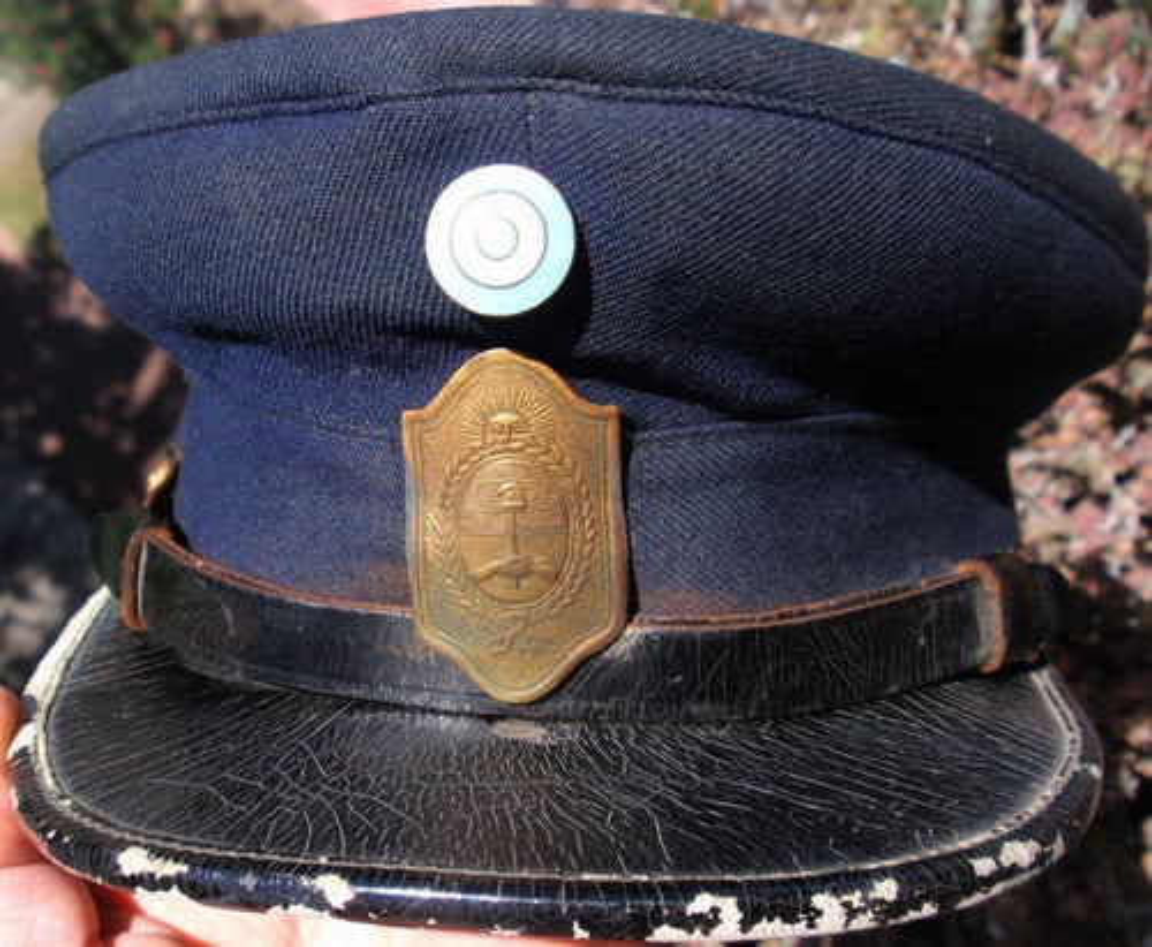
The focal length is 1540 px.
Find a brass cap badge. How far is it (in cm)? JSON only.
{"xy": [514, 526], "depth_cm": 27.5}
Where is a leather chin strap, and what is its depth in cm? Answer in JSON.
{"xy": [602, 683], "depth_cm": 28.3}
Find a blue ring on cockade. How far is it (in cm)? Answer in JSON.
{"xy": [501, 240], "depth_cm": 25.5}
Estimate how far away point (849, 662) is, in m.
0.294
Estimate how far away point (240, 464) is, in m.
0.315
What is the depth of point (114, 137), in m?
0.286
